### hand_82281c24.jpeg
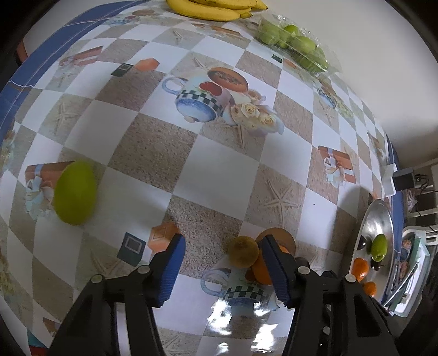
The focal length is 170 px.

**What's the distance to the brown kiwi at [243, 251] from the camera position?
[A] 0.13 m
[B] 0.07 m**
A

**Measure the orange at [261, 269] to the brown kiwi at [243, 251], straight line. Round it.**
0.02 m.

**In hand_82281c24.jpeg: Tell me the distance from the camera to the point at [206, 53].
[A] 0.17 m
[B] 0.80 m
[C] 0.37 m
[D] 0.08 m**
A

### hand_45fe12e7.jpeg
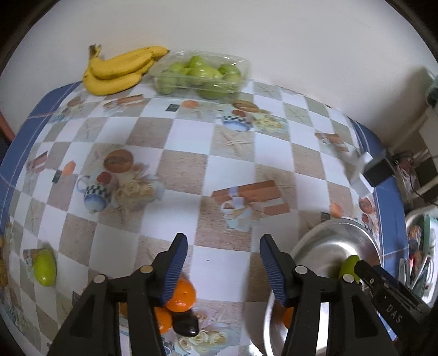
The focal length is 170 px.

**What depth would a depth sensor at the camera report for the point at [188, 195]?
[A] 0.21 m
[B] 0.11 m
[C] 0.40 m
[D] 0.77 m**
A

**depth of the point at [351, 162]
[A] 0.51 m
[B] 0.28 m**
B

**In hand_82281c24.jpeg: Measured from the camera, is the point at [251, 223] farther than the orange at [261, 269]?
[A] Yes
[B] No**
A

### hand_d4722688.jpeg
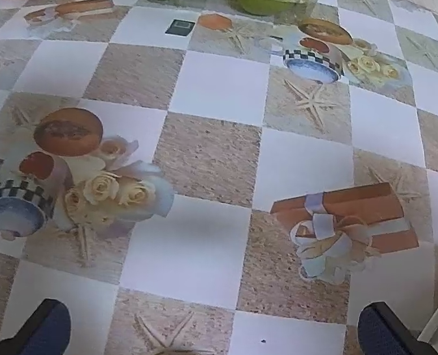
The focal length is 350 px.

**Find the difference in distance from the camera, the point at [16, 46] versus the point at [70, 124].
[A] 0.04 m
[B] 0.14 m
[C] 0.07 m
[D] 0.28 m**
A

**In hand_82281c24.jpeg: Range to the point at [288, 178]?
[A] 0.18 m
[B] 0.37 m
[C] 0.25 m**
A

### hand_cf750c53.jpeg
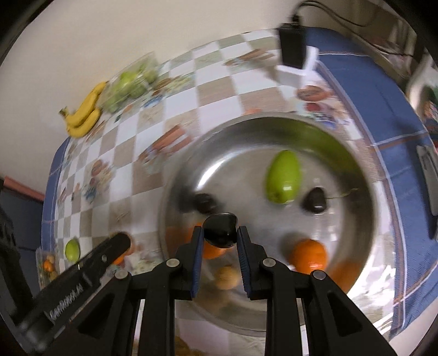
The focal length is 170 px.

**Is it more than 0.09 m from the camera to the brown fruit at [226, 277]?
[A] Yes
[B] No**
A

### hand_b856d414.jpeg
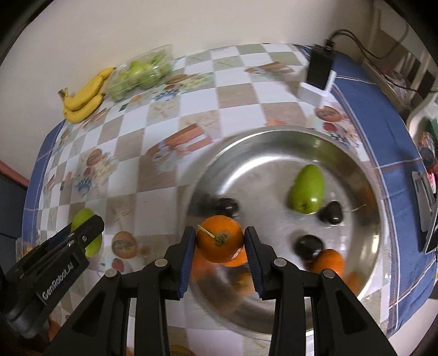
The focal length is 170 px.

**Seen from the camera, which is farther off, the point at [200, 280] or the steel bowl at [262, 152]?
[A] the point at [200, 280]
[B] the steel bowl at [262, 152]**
B

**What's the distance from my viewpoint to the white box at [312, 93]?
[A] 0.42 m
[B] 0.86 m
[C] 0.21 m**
C

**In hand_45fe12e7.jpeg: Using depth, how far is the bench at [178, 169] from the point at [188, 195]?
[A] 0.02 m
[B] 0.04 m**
B

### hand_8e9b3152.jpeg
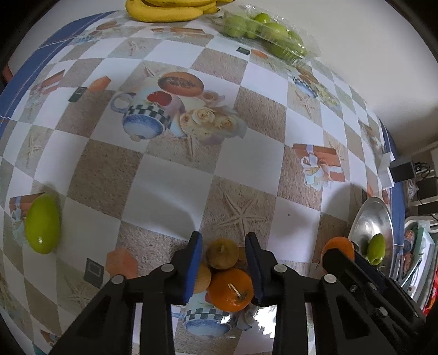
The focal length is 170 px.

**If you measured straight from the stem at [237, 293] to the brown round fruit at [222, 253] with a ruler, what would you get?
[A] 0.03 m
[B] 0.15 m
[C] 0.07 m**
A

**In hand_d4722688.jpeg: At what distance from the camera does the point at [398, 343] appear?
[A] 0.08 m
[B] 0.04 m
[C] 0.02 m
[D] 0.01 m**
A

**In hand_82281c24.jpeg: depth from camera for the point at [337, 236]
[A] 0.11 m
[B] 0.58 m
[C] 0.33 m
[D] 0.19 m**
D

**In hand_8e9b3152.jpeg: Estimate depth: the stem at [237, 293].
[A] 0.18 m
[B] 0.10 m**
B

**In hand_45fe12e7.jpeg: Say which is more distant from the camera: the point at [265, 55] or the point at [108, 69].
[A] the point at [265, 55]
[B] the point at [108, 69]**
A

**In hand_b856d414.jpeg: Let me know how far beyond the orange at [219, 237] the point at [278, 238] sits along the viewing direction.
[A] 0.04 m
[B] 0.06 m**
B

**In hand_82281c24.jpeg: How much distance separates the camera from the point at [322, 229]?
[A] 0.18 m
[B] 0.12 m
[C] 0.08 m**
A

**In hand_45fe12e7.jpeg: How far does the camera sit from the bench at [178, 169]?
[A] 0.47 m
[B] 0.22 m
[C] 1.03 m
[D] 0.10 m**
B

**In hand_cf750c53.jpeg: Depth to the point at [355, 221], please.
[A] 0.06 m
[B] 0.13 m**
B

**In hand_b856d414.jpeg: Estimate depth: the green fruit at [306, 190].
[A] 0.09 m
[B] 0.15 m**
B

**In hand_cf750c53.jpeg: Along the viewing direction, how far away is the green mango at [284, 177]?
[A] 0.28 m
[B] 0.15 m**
B

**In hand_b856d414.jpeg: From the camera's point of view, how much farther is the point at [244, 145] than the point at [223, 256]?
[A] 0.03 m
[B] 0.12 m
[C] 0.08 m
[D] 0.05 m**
C

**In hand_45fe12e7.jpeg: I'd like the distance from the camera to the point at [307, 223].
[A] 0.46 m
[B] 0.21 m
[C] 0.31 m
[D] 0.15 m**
B

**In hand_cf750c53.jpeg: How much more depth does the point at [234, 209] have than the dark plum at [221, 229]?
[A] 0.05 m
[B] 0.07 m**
B

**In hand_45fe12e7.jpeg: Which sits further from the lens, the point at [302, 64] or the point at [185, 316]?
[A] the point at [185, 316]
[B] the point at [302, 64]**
B

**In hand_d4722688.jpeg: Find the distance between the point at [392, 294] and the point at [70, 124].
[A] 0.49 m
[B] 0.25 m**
B

